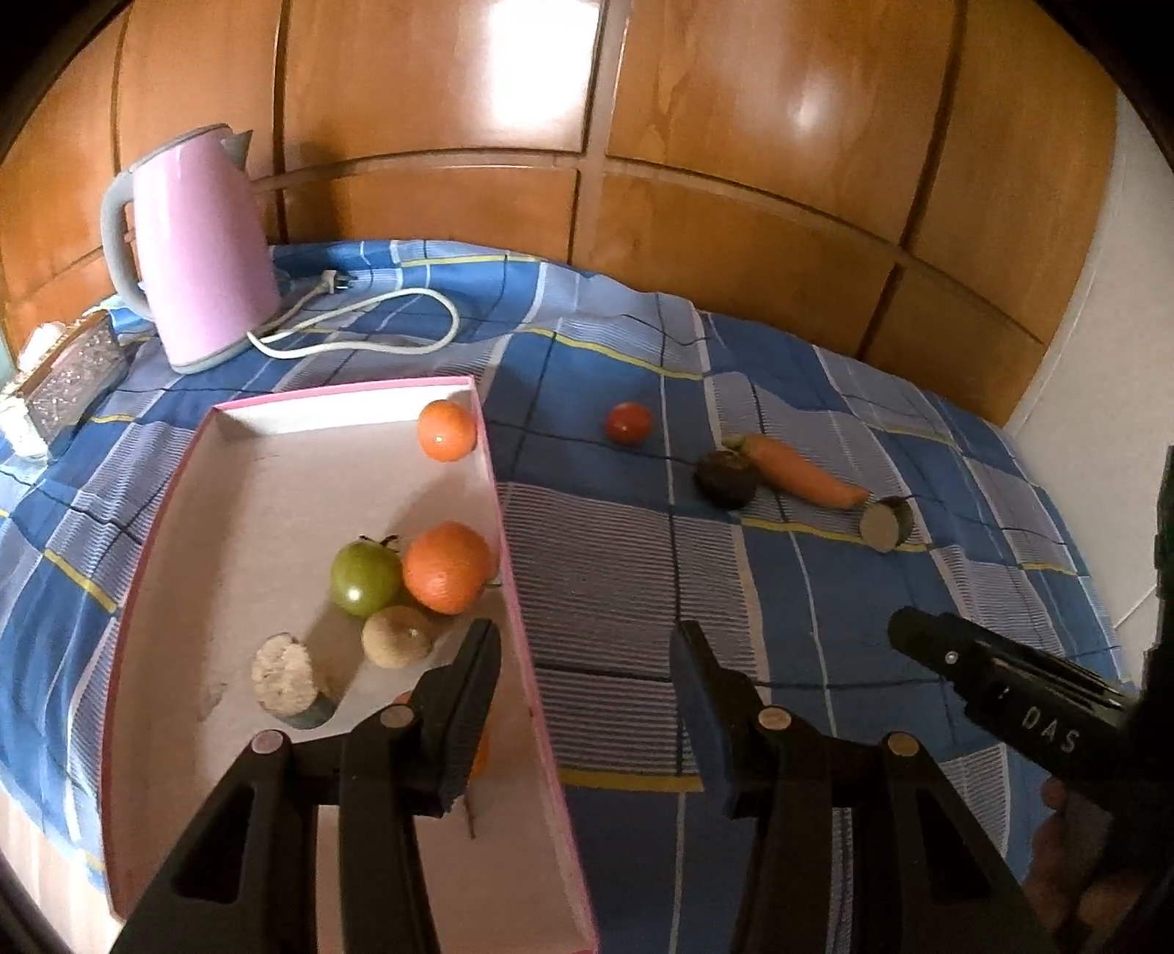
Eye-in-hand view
Passing an item from the spot of the green tomato near column 365, row 582 to the spot of the red tomato near column 629, row 423, which image direction does it move: right or left? Format: JSON
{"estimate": "right"}
Starting at the red tomato near column 629, row 423 in the picture, which horizontal direction leads toward the green tomato near column 365, row 582, left or right? Format: JSON
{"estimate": "left"}
Scanning this photo from top to bottom, which of the green tomato near column 365, row 582 or the red tomato near column 629, row 423 do you reach last? Format: JSON
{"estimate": "the green tomato"}
Which of the green tomato near column 365, row 582 or the red tomato near column 629, row 423 could the wrist camera touch with a longer straight move? Format: JSON
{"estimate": "the red tomato"}
